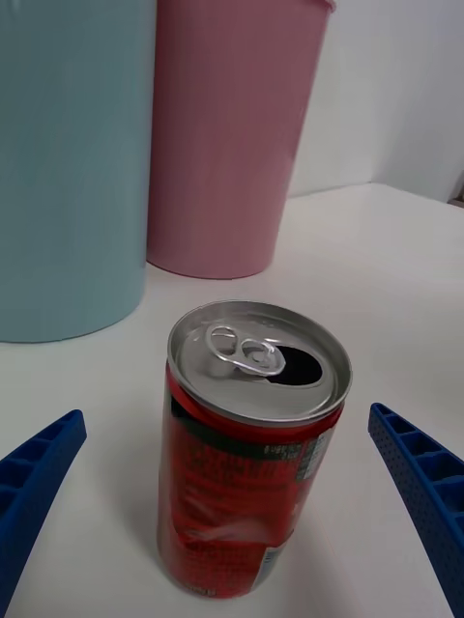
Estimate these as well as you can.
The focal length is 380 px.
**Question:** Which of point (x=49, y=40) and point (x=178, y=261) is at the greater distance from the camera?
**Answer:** point (x=178, y=261)

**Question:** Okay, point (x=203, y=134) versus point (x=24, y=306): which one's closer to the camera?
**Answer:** point (x=24, y=306)

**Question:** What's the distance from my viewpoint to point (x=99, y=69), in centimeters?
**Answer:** 19

